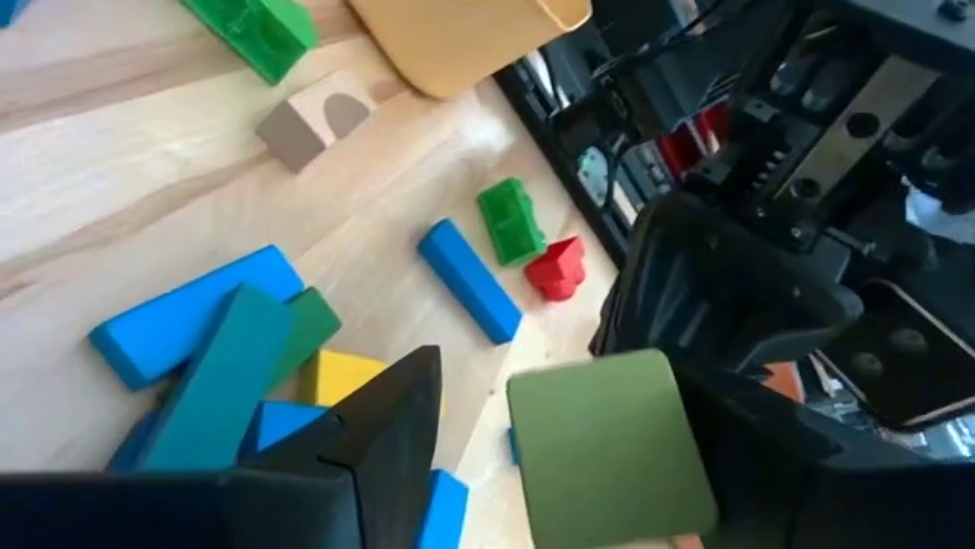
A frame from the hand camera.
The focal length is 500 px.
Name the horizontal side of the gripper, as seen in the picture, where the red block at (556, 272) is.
Right
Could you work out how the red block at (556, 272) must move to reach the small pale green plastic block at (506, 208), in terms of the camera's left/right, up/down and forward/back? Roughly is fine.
4 centimetres to the left / 5 centimetres up / 1 centimetre back
